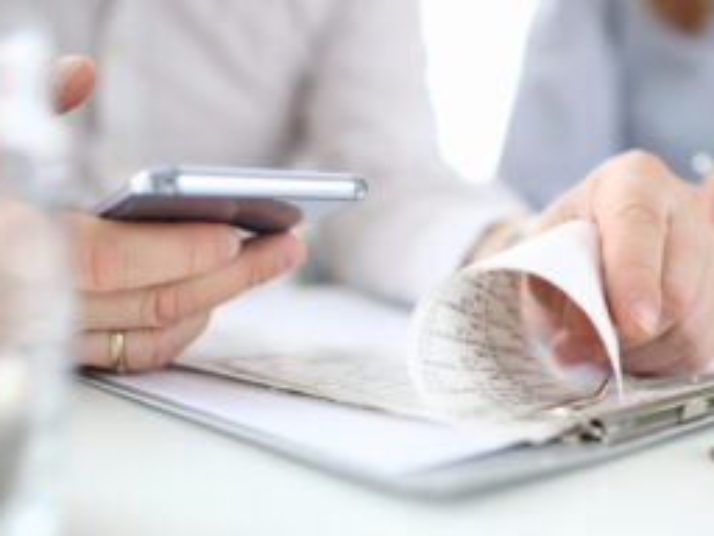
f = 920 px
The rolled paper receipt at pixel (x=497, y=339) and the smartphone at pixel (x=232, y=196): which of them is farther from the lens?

The rolled paper receipt

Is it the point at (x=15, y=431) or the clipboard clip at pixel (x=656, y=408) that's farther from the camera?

The clipboard clip at pixel (x=656, y=408)

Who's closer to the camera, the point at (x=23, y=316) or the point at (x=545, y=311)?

The point at (x=23, y=316)

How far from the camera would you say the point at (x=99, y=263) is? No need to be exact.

About 436 mm

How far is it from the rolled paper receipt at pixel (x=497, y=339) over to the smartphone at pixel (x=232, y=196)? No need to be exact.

About 172 mm

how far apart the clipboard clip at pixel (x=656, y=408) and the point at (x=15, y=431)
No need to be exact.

About 260 mm

